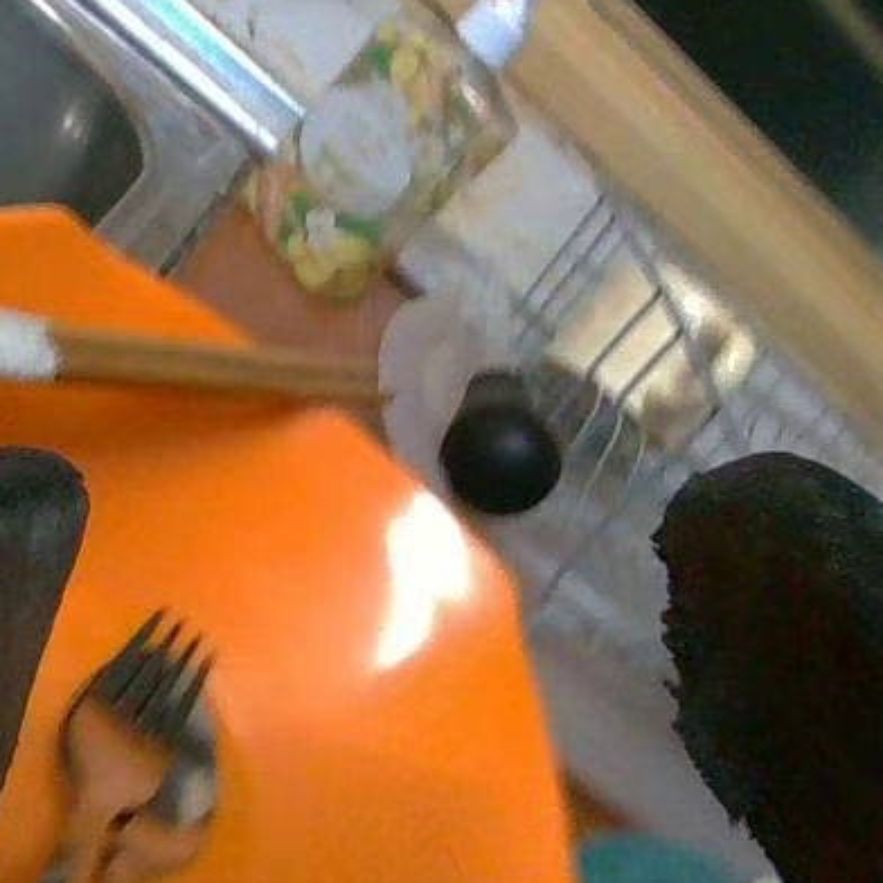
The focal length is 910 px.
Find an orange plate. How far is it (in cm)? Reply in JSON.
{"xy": [388, 814], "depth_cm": 20.7}
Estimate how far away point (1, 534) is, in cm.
8.0
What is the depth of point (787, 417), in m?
0.586
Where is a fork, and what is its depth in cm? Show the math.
Location: (122, 728)
Opposite edges: (62, 756), (149, 799)
Size in pixels = √((149 - 62)² + (799 - 756)²) = 97 px
True size ≈ 2.1 cm
Distance from the camera = focal length · true size / size in pixels = 910 · 2.1 / 97 = 19.7 cm
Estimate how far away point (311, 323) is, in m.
0.429
